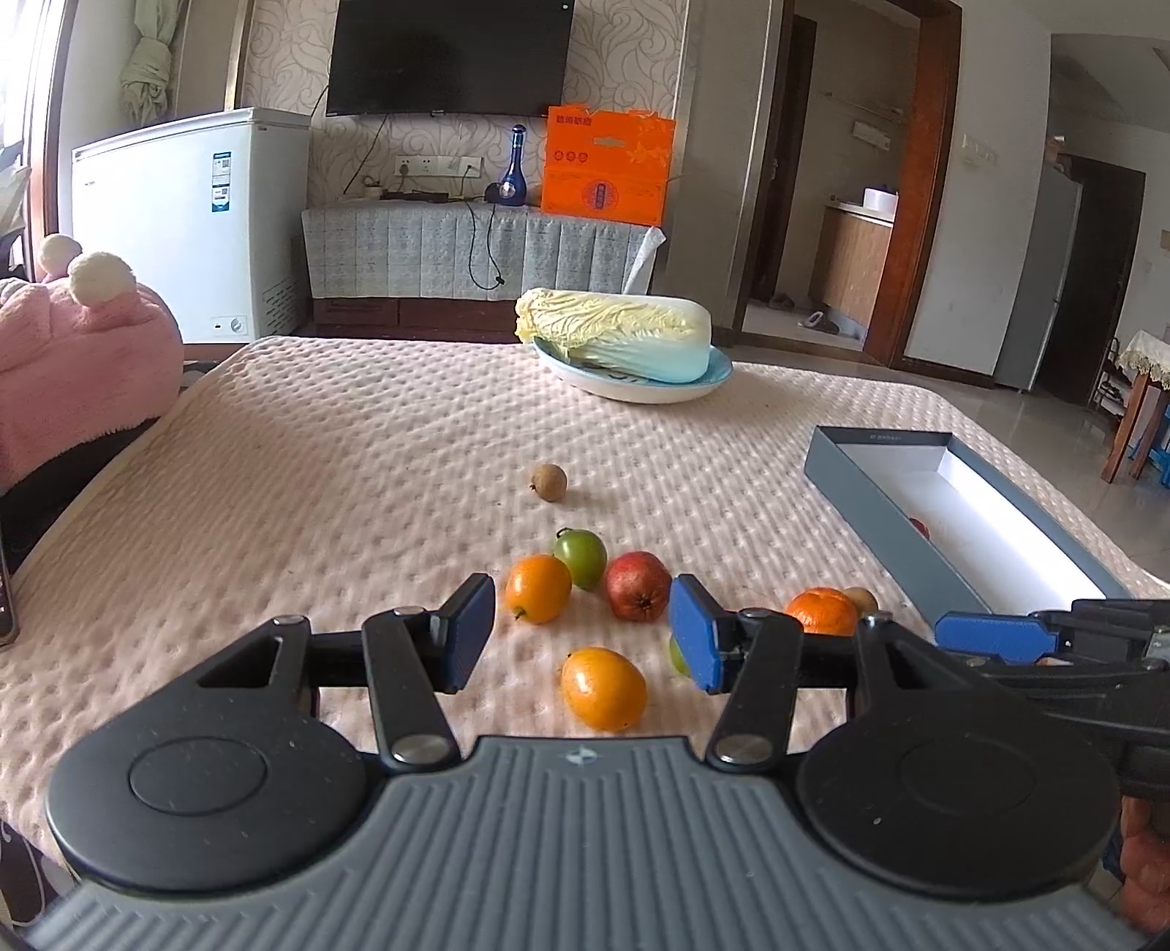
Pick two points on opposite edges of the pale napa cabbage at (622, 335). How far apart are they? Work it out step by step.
True size ≈ 19.1 cm
Edge pixels: (516, 326), (709, 343)
Size in the image = √((709 − 516)² + (343 − 326)²) = 194 px
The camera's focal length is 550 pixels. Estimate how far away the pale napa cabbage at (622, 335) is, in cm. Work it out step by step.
Depth = focal length × true size ÷ size in the image = 550 × 19.1 ÷ 194 = 54.1 cm
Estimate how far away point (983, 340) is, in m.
2.49
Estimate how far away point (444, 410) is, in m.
0.45
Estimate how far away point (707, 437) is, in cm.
46.0
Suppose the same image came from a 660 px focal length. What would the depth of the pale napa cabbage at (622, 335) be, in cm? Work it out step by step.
Depth = focal length × true size ÷ size in the image = 660 × 19.1 ÷ 194 = 65.0 cm
